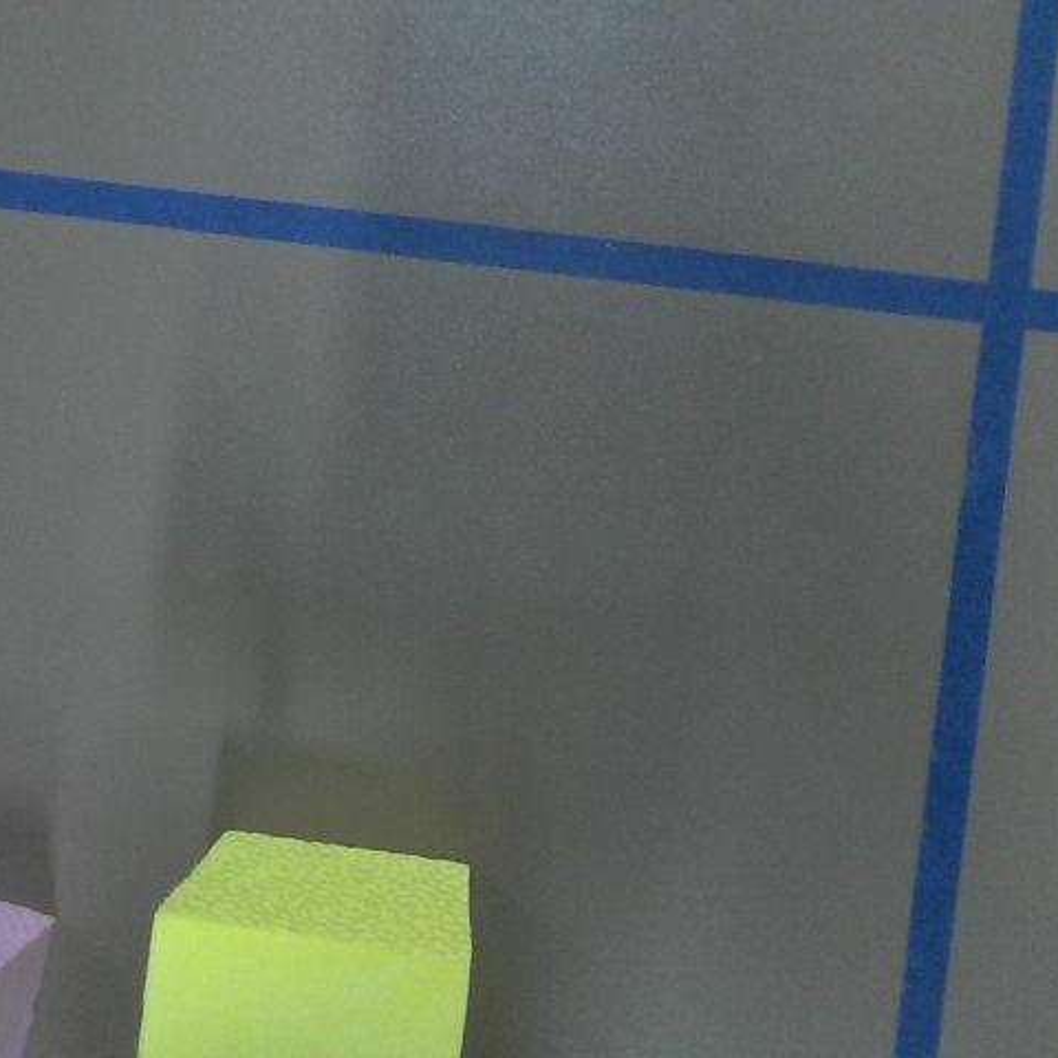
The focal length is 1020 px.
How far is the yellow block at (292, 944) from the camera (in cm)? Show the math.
Real size ≈ 6.1 cm
Edges: (150, 944), (472, 944)
Size in pixels = 472 - 150 = 322 px
Distance = focal length · real size / size in pixels = 1020 · 6.1 / 322 = 19.3 cm
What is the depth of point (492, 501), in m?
0.25
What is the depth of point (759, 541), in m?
0.25
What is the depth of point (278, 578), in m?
0.26
